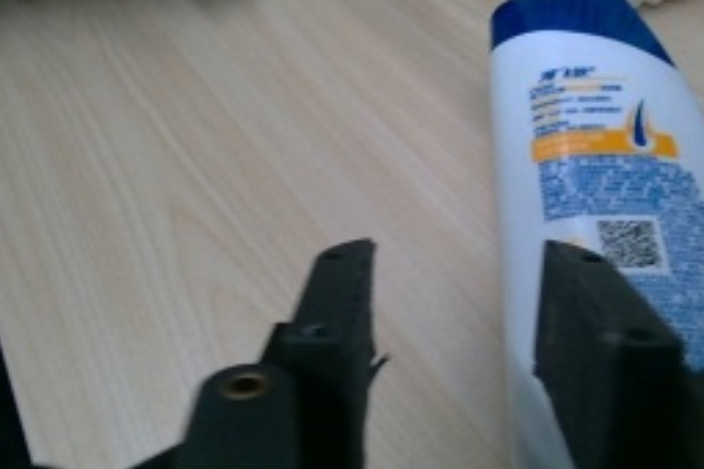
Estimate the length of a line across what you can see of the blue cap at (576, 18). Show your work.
Actual span ~ 4.4 cm
Edge pixels: (495, 11), (644, 25)
Span in the image = sqrt((644 - 495)**2 + (25 - 11)**2) = 150 px
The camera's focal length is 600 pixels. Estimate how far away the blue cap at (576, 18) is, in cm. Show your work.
Distance = focal length * actual span / span in the image = 600 * 4.4 / 150 = 17.6 cm
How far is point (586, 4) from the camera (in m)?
0.176
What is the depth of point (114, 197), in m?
0.222
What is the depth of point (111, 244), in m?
0.210
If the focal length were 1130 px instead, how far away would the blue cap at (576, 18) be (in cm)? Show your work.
Distance = focal length * actual span / span in the image = 1130 * 4.4 / 150 = 33.1 cm
